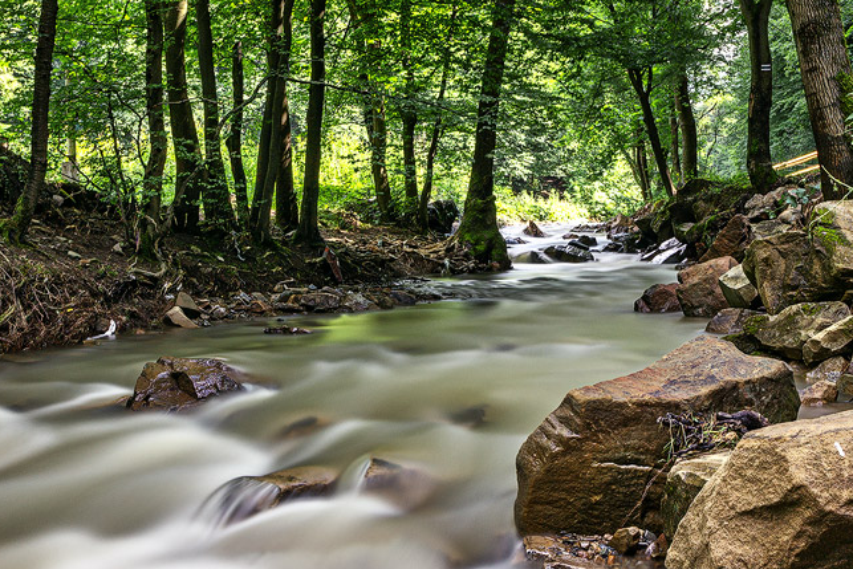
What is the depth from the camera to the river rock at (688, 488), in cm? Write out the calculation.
Edge pixels: (726, 450), (667, 538)
Physical size parallel to the image plane: about 43.1 cm
Size in pixels = sqrt((726 - 667)^2 + (538 - 450)^2) = 106 px
Focal length: about 700 px
Depth = focal length * physical size / size in pixels = 700 * 43.1 / 106 = 284.6 cm
